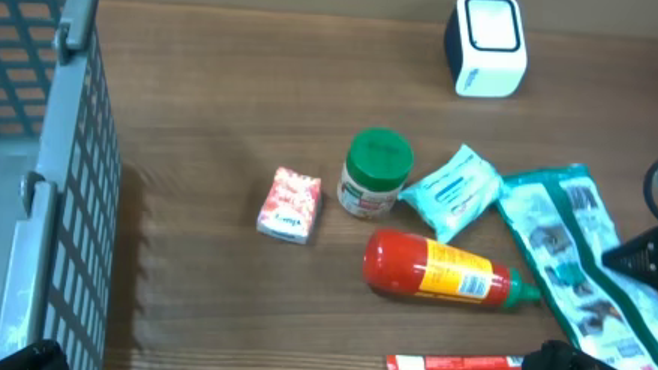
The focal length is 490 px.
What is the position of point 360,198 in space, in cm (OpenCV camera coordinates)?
(3.2, 1.4, 51.3)

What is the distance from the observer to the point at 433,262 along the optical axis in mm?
466

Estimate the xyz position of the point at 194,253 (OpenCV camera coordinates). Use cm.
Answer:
(-14.1, 7.2, 49.8)

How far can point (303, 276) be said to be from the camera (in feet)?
1.65

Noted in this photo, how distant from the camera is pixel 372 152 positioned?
19.61 inches

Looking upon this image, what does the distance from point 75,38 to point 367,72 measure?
473mm

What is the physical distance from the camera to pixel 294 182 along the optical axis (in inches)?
20.81

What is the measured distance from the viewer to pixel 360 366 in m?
0.46

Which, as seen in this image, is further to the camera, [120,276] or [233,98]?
[233,98]

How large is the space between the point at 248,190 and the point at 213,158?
61 mm

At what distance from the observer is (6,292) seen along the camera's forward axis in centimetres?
18.0

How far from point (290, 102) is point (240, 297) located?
27.0 cm

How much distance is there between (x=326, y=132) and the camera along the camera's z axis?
2.011 feet

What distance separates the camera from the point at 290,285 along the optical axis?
19.46 inches

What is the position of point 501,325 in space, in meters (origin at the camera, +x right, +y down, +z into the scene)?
(0.176, 0.145, 0.503)

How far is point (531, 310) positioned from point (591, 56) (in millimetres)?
461

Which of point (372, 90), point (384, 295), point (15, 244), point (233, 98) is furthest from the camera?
point (372, 90)

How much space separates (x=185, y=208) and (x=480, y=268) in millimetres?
314

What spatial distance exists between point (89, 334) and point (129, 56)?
0.43 meters

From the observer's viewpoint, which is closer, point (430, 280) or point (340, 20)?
point (430, 280)

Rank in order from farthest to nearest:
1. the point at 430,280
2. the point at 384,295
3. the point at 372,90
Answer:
the point at 372,90, the point at 384,295, the point at 430,280

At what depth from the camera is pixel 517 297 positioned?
0.49 m

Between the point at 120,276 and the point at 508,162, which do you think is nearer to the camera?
the point at 120,276
